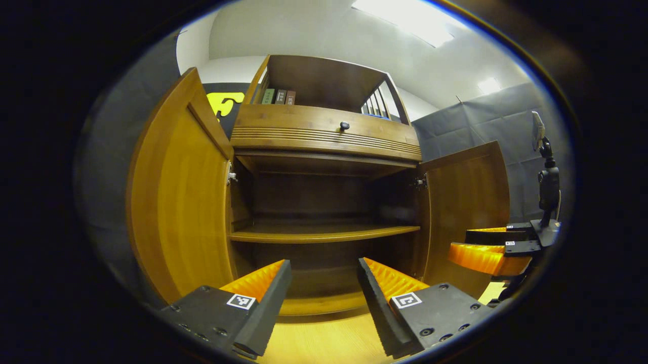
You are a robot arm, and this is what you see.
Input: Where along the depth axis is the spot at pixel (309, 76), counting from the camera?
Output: roughly 63.7 centimetres
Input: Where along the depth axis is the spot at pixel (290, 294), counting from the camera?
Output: roughly 46.0 centimetres
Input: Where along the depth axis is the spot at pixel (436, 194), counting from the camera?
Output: roughly 38.7 centimetres
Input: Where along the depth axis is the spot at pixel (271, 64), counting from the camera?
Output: roughly 53.3 centimetres
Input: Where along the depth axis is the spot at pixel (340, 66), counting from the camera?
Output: roughly 57.5 centimetres
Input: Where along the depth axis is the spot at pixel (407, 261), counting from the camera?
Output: roughly 46.1 centimetres
